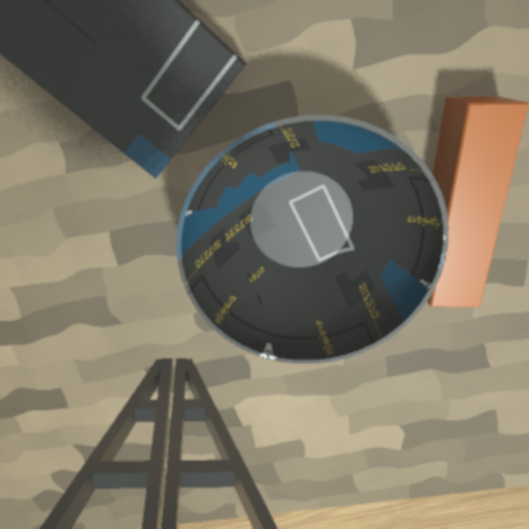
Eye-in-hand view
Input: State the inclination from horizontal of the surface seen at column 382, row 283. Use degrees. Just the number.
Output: 53
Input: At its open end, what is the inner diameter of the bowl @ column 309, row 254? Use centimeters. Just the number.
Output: 12
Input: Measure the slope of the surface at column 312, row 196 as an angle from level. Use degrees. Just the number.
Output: 0
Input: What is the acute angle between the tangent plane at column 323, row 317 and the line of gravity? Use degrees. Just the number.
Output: 37
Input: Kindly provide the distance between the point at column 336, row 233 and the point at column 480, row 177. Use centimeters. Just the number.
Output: 7
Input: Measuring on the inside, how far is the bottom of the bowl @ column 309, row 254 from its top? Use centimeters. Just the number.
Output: 4
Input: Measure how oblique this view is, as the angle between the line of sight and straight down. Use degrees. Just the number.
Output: 25
